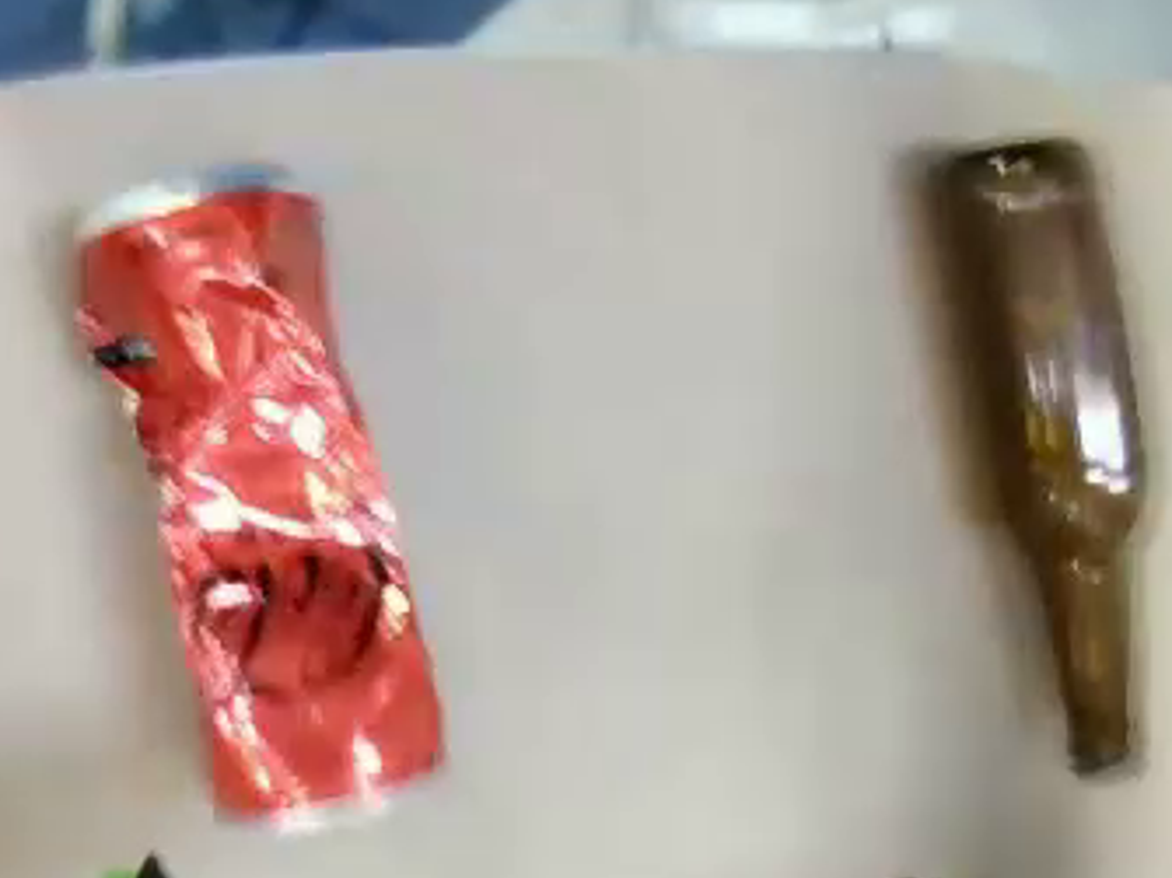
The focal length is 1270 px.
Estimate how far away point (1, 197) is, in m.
0.255
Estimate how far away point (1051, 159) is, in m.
0.321
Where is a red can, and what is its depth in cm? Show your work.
Location: (208, 323)
Endpoints: (174, 178), (335, 805)
Apparent span = sqrt((335 - 174)**2 + (805 - 178)**2) = 647 px
Actual span ~ 12.3 cm
Distance from the camera = focal length * actual span / apparent span = 1270 * 12.3 / 647 = 24.1 cm
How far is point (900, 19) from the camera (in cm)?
140.3
